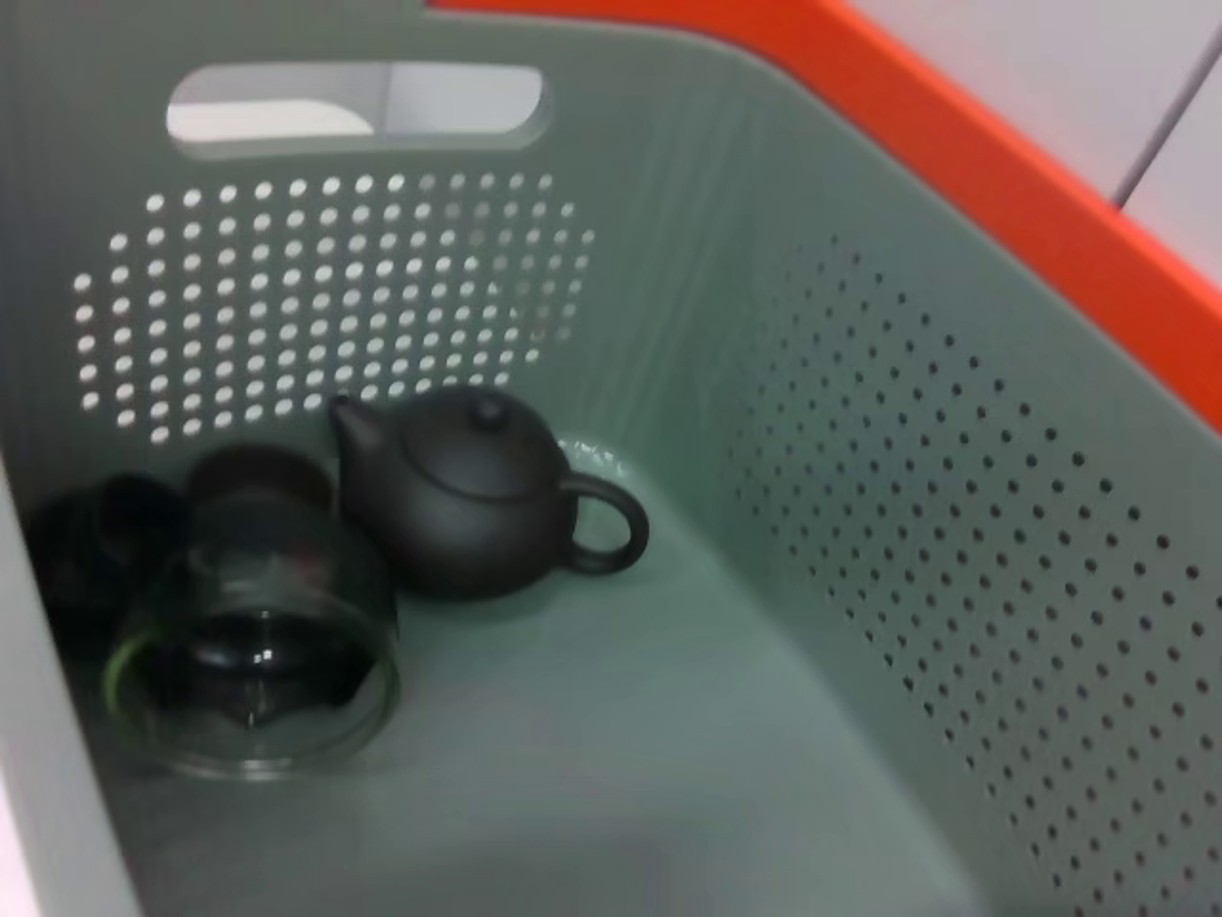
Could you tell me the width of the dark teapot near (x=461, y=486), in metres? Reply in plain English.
The dark teapot near (x=461, y=486): about 0.089m.
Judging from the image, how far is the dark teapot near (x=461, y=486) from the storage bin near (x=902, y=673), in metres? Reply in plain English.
That's roughly 0.156m.
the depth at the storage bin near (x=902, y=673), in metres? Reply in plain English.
Estimated at 0.378m.
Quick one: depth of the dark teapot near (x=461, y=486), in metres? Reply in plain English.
About 0.370m from the camera.
